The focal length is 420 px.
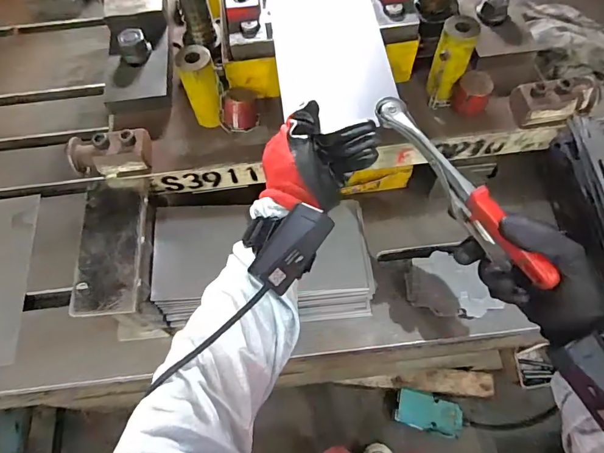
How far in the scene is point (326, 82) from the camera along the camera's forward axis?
17.91 inches

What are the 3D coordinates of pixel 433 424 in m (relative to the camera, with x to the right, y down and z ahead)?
(0.387, 0.581, 1.237)

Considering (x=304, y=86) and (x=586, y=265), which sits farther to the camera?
(x=304, y=86)

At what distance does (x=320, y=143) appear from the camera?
41.4cm

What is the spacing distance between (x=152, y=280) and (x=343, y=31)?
36.5 centimetres

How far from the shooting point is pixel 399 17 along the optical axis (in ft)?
1.61

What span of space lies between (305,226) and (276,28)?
291mm

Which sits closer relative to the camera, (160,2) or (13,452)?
(160,2)

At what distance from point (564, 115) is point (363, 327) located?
1.157 ft

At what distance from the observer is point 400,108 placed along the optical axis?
40.4cm

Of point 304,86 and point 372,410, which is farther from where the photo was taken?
point 372,410

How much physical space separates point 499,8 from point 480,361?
1040 mm

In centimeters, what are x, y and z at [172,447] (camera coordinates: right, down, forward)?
(-8.7, 14.7, 28.1)

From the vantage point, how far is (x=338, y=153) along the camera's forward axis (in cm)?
41.5

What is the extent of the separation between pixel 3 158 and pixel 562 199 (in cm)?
88.2

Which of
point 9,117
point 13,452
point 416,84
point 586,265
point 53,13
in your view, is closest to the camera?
point 586,265

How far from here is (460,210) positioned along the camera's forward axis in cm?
38.1

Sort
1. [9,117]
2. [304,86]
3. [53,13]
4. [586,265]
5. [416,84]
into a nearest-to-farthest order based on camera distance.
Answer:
[586,265] → [304,86] → [416,84] → [9,117] → [53,13]

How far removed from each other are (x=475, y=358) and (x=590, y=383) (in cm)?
107.4

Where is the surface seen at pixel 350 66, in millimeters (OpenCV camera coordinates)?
(53, -175, 461)

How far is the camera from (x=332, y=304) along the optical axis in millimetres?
540

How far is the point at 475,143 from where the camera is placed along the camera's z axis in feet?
1.77

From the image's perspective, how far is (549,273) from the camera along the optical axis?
12.50 inches
